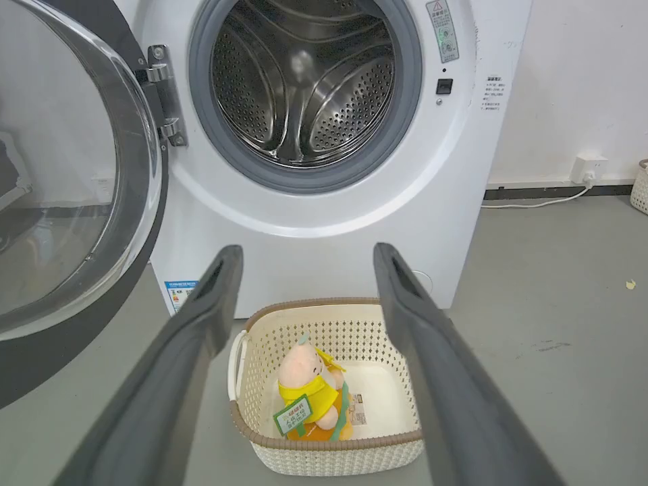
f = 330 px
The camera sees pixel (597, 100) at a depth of 1022 mm.
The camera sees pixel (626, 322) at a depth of 729 mm.
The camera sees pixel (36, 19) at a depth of 244 mm.
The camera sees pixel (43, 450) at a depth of 513 mm.
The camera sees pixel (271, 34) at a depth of 714 mm.
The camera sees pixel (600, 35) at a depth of 912 mm.
